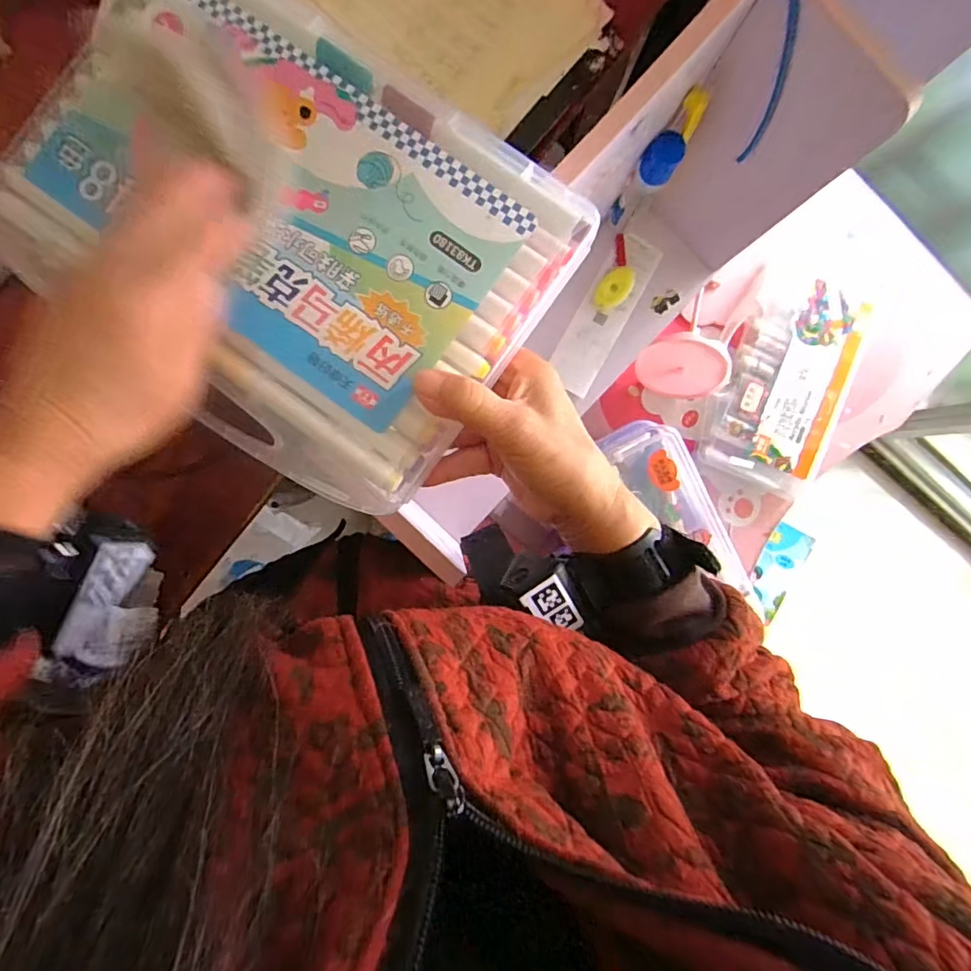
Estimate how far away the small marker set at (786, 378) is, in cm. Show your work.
Edge pixels: (818, 277), (761, 465)
Actual size ≈ 24.4 cm
Size in the image = √((818 − 761)² + (465 − 277)²) = 196 px
Focal length ≈ 520 px
Distance = focal length × actual size / size in the image = 520 × 24.4 / 196 = 64.7 cm
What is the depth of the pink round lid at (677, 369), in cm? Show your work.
Edge pixels: (634, 365), (732, 365)
Actual size ≈ 11.1 cm
Size in the image = 732 − 634 = 98 px
Distance = focal length × actual size / size in the image = 520 × 11.1 / 98 = 58.9 cm
